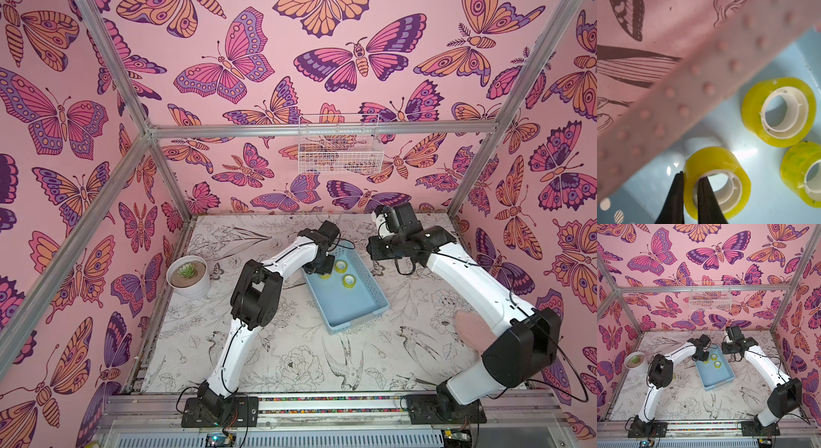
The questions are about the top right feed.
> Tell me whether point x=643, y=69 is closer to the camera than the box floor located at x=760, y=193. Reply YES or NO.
YES
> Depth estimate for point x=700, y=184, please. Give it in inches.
Point x=700, y=184 sits about 3.2 in away.
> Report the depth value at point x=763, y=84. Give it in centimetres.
The camera is 10.6 cm from point x=763, y=84.
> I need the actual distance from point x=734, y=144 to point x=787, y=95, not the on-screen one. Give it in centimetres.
Estimated: 5.7 cm.
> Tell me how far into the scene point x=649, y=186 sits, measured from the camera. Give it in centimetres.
The depth is 11.4 cm.
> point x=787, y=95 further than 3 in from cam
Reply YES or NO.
YES
